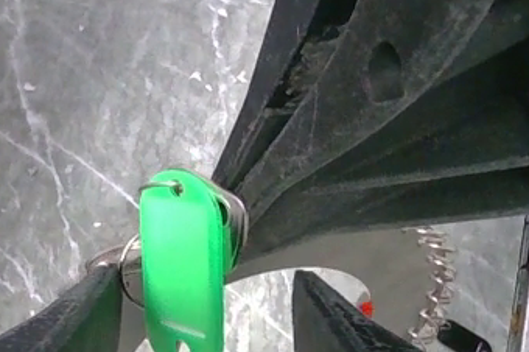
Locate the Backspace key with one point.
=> I can't tell, because I don't see any Backspace key.
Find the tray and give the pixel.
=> I'd need a view that shows the tray, and this one doesn't.
